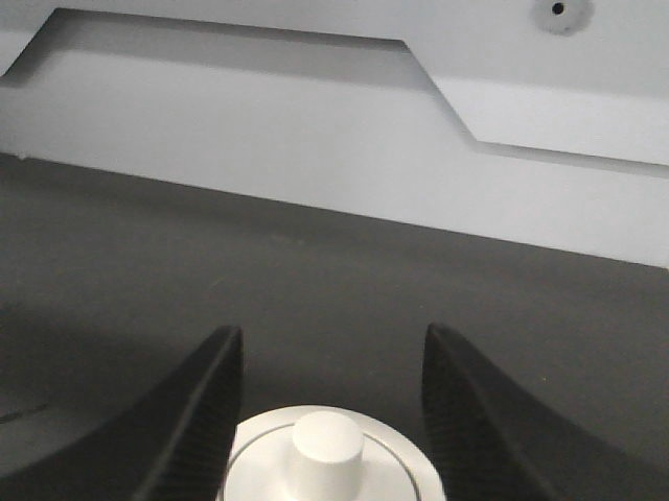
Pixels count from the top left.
distance the spot at pixel x=546, y=30 to the spot at pixel x=286, y=358 (cm): 47.8
depth at the spot at pixel x=360, y=311 (cm): 45.9
camera range to the spot at pixel x=194, y=299 (cm): 45.0
the spot at pixel x=546, y=30 distance from viewpoint (cm): 59.5
